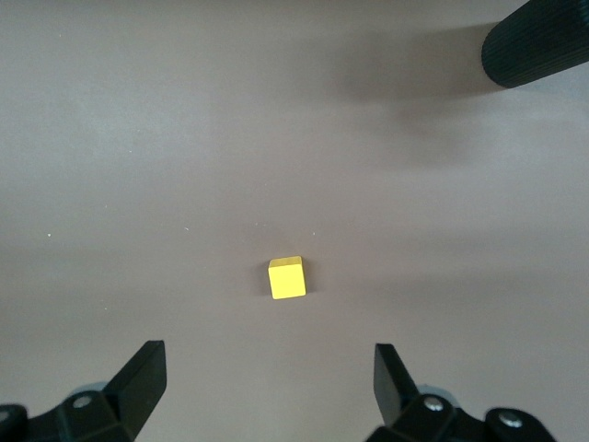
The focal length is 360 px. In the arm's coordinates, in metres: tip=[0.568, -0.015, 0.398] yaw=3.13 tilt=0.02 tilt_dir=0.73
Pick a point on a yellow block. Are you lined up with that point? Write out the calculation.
Yellow block: pixel (285, 271)
Going straight down, the gripper lands at: (291, 227)
Gap right in the picture: about -0.008 m
Gap up in the picture: about -0.056 m
Picture right, in the arm's axes = (cos(yaw), sin(yaw)) = (cos(3.13), sin(3.13)) = (-1.000, 0.012)
Picture up, in the arm's axes = (-sin(yaw), cos(yaw)) = (-0.012, -1.000)
Move = gap right * picture right + gap up * picture up = -0.008 * (-1.000, 0.012) + (-0.056) * (-0.012, -1.000) = (0.009, 0.056) m
Goal = tip + move = (0.568, -0.015) + (0.009, 0.056) = (0.577, 0.041) m
Length of the move = sqrt(0.009^2 + 0.056^2) = 0.057 m
Lined up (within 0.02 m)? 0.057 >= 0.02, so no
